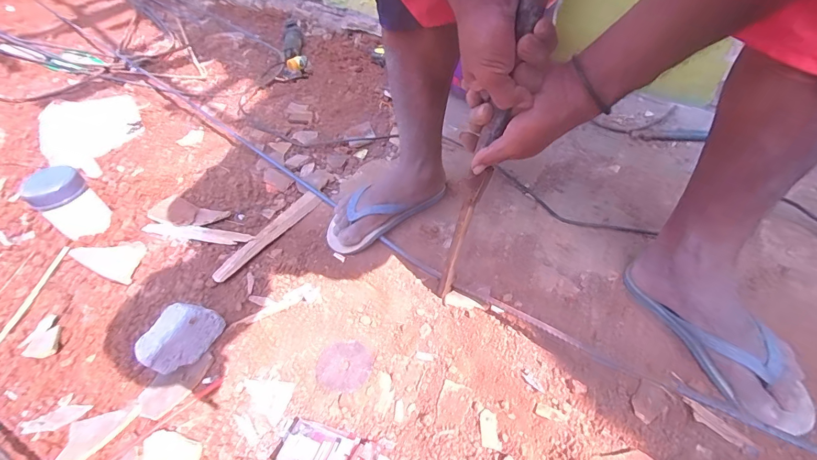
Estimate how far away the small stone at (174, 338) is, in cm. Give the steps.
Edge pixels: (205, 308), (151, 369)
Physical size ≈ 11.5 cm
Size in the image = √((205 - 151)² + (369 - 308)²) = 81 px
Focal length ≈ 390 px
Depth = focal length · physical size / size in the image = 390 · 11.5 / 81 = 55.4 cm
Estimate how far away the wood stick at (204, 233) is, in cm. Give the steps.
Edge pixels: (142, 228), (251, 239)
Physical size ≈ 20.8 cm
Size in the image = √((251 - 142)² + (239 - 228)²) = 110 px
Depth = focal length · physical size / size in the image = 390 · 20.8 / 110 = 73.7 cm
